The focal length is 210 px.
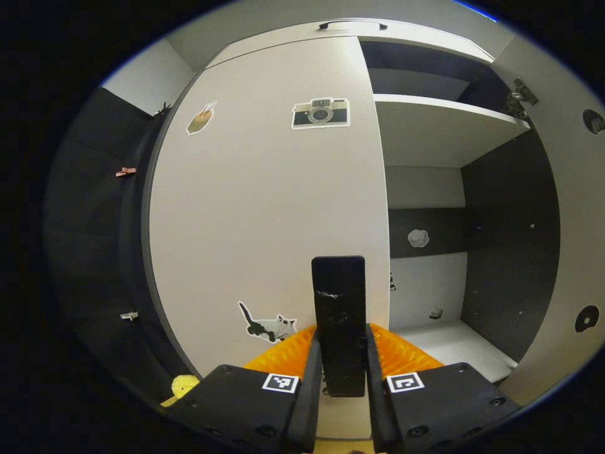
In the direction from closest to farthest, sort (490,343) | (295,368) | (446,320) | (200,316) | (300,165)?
(295,368) < (300,165) < (200,316) < (490,343) < (446,320)

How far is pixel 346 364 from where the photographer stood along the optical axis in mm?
102

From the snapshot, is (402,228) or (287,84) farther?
(402,228)

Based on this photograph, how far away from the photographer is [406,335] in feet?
1.205

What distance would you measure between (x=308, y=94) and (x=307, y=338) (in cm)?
23.1

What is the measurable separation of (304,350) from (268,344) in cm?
8.3

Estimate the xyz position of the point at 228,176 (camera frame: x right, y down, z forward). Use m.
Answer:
(-0.069, -0.051, 0.170)

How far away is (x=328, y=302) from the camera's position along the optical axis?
10.7 cm

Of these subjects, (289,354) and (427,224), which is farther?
(427,224)

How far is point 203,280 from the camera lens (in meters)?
0.175

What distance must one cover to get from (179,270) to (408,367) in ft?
0.720

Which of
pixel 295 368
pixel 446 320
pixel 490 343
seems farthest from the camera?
pixel 446 320

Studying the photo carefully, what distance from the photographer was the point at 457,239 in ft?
1.290

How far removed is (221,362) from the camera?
0.176m

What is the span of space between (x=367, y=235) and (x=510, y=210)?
1.040 ft

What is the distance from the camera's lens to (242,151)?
0.552 ft

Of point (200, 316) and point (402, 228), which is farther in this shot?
point (402, 228)

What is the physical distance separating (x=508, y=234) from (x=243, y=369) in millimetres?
420

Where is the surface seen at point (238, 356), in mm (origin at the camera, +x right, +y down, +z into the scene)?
(-78, 155, 168)

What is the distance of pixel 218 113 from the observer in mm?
182

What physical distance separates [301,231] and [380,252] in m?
0.061

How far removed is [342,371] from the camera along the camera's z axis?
0.334ft

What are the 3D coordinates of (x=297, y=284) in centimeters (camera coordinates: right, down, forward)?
(-0.5, 5.0, 15.1)
